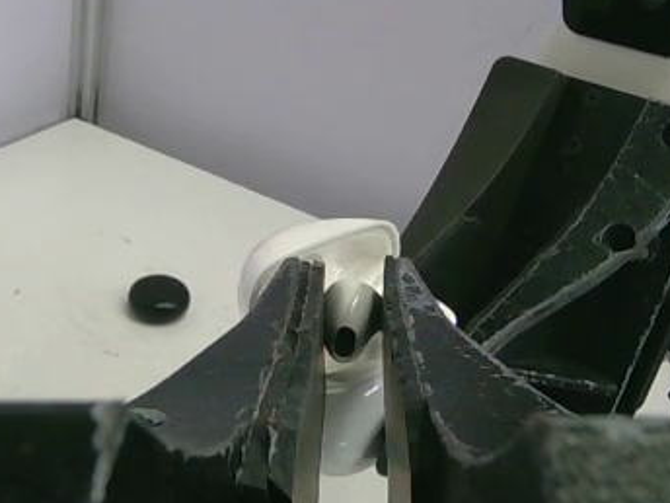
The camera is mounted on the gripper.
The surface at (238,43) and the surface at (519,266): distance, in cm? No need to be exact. About 65cm apart.
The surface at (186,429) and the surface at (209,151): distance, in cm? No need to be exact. About 83cm apart.
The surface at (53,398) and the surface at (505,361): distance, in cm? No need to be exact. About 43cm apart.
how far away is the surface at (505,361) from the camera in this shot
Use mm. Maybe 181mm.
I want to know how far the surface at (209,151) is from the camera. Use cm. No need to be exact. Approximately 88cm.
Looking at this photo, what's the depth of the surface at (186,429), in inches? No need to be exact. That's 3in.
